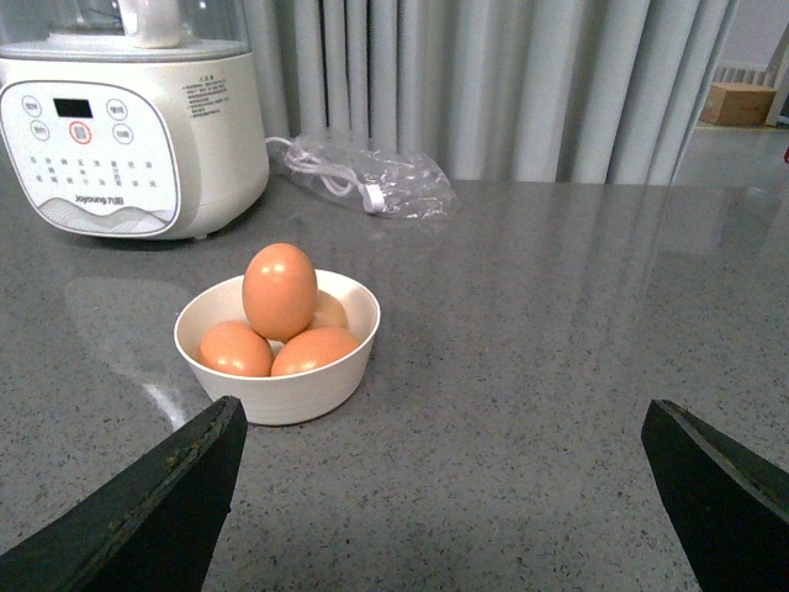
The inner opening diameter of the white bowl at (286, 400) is 11.2 cm.
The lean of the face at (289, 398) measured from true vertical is 16°.
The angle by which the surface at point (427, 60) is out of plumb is 1°.
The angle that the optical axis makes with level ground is 30°.
